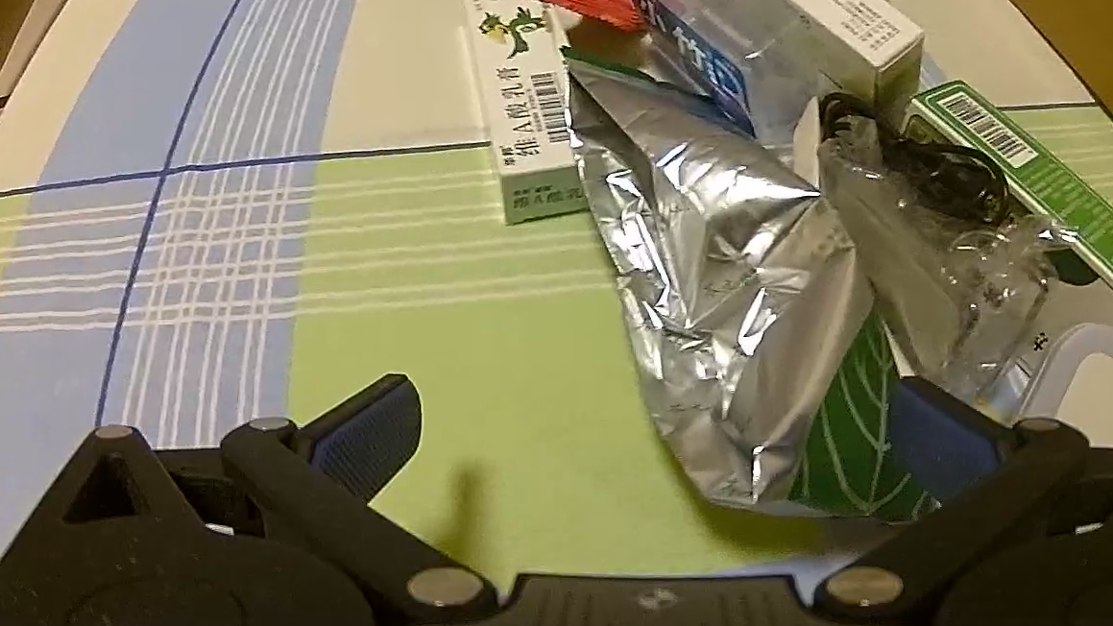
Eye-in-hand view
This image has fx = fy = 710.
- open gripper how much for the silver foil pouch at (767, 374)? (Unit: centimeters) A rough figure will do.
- Somewhere near 7 centimeters.
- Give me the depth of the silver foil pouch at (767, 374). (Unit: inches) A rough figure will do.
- The depth is 6 inches.
